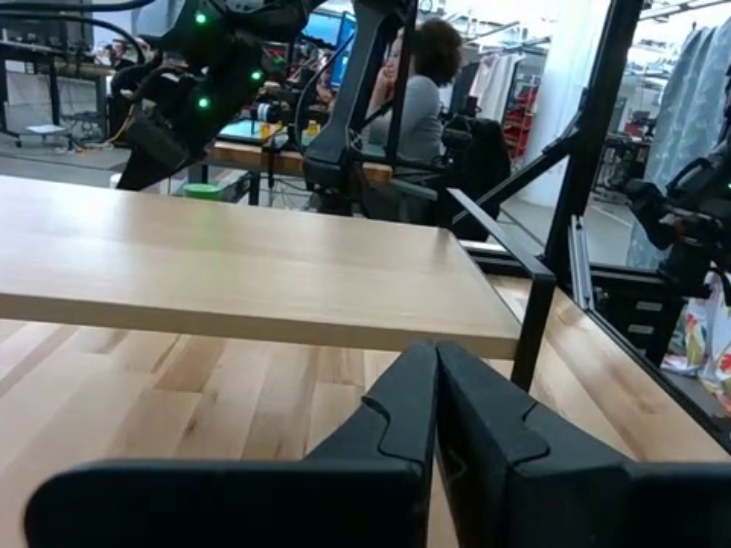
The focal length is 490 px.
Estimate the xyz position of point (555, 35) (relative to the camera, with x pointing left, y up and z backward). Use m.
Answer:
(-1.311, 1.647, -3.315)

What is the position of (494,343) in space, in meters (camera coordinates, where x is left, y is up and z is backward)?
(-0.060, -0.032, -0.225)

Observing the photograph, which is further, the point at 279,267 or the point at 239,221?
the point at 239,221

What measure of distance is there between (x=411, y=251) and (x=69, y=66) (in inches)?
181.05

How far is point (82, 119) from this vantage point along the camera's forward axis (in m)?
4.13

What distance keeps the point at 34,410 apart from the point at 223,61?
338mm

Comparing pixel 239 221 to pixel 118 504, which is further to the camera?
pixel 239 221

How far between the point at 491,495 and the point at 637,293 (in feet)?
2.67

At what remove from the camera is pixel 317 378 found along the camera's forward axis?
421mm

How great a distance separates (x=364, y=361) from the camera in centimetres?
45.7

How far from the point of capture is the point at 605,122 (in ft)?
2.21

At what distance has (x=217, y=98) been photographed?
490mm

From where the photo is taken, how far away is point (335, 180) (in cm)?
70.2

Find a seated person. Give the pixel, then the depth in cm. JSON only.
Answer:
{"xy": [425, 92], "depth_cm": 75.8}

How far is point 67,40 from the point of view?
12.816ft

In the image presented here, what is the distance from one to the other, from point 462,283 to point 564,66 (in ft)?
12.05

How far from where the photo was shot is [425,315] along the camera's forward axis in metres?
0.24

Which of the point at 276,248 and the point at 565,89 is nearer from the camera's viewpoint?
the point at 276,248
